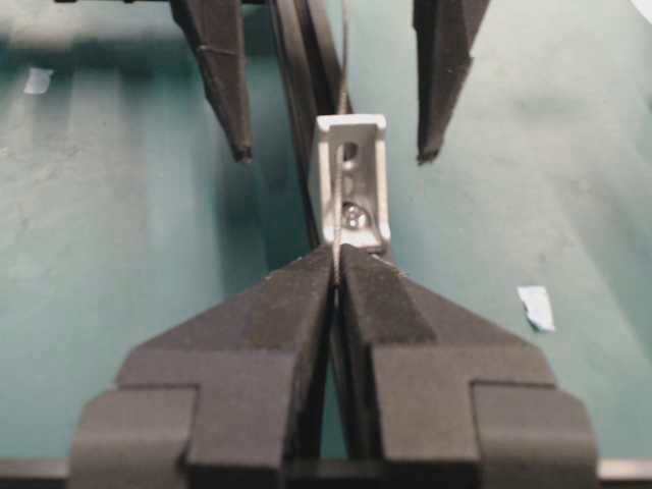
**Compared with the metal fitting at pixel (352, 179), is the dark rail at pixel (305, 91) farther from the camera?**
Yes.

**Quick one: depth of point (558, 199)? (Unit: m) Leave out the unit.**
0.260

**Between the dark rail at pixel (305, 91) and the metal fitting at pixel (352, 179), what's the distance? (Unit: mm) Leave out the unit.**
54

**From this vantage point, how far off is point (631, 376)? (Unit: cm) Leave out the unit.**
8.8

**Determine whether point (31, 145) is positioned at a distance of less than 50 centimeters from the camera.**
Yes.

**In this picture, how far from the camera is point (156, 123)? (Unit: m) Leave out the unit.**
0.263

